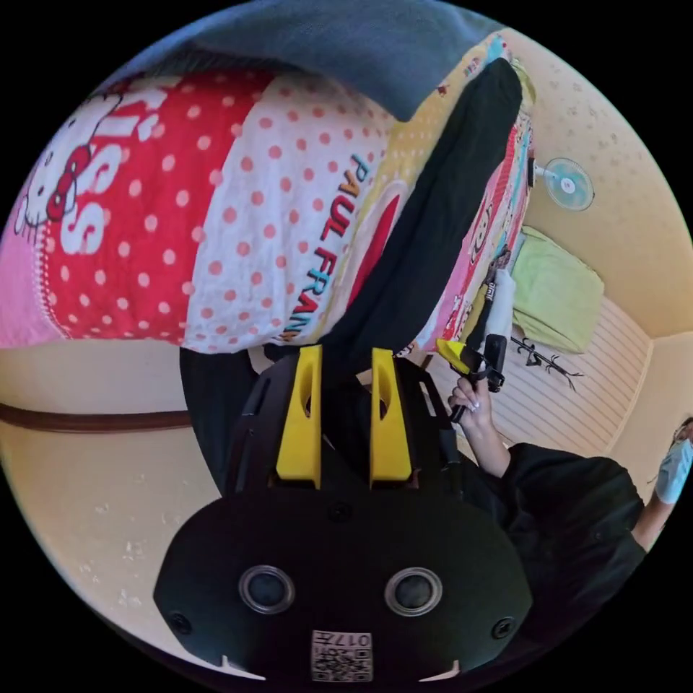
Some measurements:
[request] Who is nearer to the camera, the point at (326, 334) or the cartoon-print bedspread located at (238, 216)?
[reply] the cartoon-print bedspread located at (238, 216)
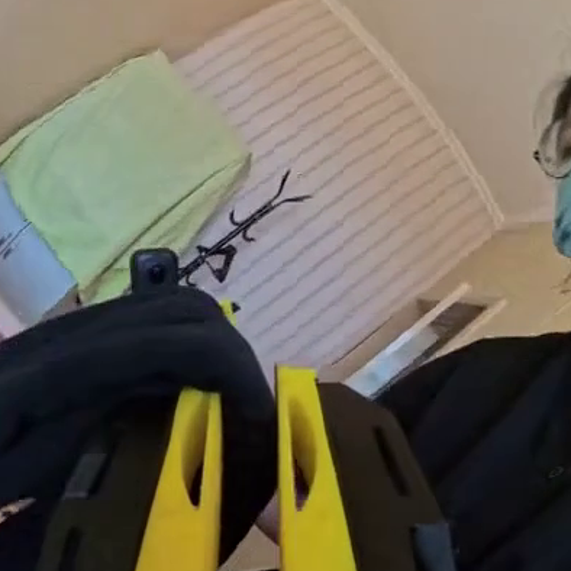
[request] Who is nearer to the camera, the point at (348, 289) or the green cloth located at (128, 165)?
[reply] the green cloth located at (128, 165)
